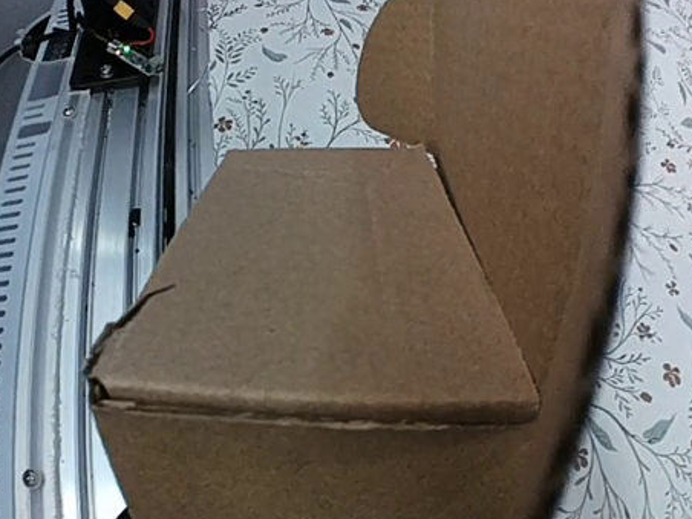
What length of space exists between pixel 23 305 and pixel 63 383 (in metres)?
0.06

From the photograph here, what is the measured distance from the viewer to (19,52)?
1.307 ft

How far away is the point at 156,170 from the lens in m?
0.34

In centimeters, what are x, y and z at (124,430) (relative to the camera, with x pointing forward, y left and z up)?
(5.9, 2.7, -2.2)

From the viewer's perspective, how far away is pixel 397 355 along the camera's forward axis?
65mm

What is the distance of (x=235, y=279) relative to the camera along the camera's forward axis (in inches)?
3.13

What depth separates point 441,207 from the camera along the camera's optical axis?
0.11m

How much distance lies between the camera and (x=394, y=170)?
0.412 feet

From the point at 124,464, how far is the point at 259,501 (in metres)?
0.02

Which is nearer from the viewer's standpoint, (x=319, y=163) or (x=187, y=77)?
(x=319, y=163)

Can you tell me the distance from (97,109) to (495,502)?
404 millimetres

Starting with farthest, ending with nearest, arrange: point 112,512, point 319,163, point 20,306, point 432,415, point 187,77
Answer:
1. point 187,77
2. point 20,306
3. point 112,512
4. point 319,163
5. point 432,415

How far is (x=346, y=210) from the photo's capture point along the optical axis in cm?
10.4

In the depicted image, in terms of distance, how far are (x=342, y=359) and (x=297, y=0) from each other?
1.572ft

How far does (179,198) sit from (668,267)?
35.7 cm

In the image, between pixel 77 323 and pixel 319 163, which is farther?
pixel 77 323

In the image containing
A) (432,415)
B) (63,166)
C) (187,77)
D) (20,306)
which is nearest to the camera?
(432,415)

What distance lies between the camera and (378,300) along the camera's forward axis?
76 mm

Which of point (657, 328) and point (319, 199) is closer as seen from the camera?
point (319, 199)

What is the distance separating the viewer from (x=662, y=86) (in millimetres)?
459

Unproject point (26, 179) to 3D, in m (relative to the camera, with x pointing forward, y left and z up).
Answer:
(0.327, 0.231, 0.057)

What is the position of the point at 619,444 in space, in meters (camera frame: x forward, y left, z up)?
(0.274, -0.166, -0.112)

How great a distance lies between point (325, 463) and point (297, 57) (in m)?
0.41
